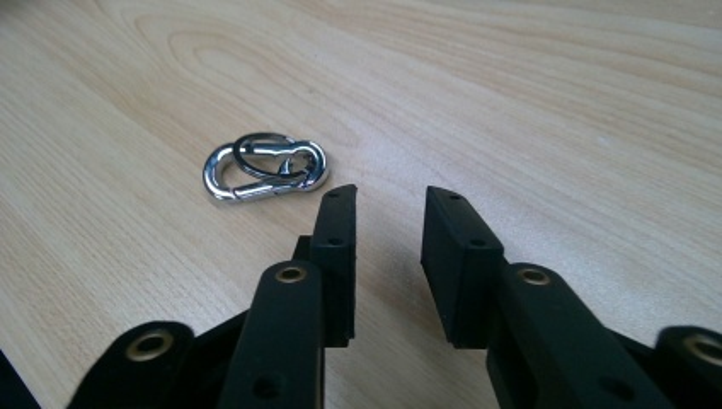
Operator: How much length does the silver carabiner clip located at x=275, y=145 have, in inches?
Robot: 1.8 in
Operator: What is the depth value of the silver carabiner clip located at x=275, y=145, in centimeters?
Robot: 14.1 cm
